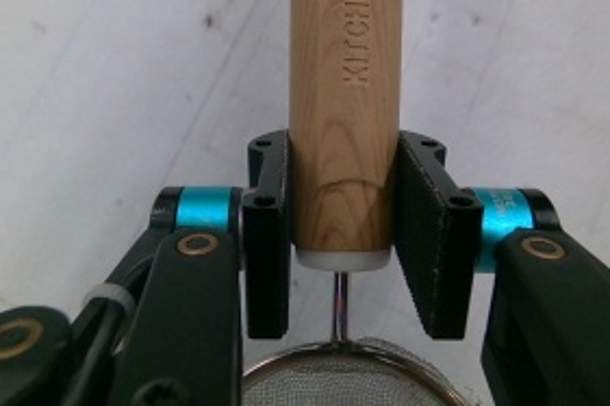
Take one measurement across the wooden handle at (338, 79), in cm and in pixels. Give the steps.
True size ≈ 2.2 cm
Edge pixels: (292, 79), (398, 80)
Size in the image = √((398 - 292)² + (80 - 79)²) = 106 px
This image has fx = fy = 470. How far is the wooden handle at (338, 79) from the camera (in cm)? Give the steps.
Depth = focal length × true size / size in the image = 470 × 2.2 / 106 = 9.8 cm
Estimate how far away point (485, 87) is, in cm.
15.2
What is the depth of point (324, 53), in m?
0.095
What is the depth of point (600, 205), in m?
0.143
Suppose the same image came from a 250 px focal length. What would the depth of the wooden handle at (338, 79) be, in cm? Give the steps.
Depth = focal length × true size / size in the image = 250 × 2.2 / 106 = 5.2 cm
